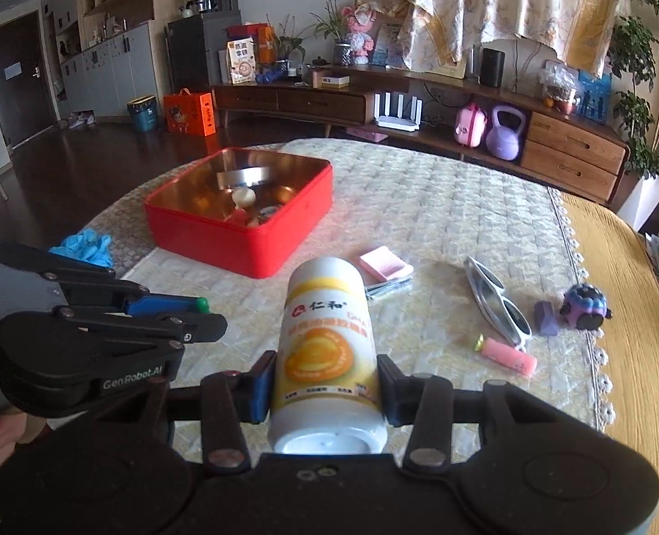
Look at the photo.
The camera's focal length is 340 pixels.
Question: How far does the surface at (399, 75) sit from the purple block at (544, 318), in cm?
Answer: 160 centimeters

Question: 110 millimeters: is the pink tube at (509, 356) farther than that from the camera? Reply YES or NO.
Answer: YES

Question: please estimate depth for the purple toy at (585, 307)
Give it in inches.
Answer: 10 inches

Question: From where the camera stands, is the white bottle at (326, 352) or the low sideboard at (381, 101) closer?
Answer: The white bottle

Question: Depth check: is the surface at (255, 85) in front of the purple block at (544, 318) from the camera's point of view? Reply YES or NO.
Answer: NO

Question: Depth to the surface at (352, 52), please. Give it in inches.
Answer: 65 inches

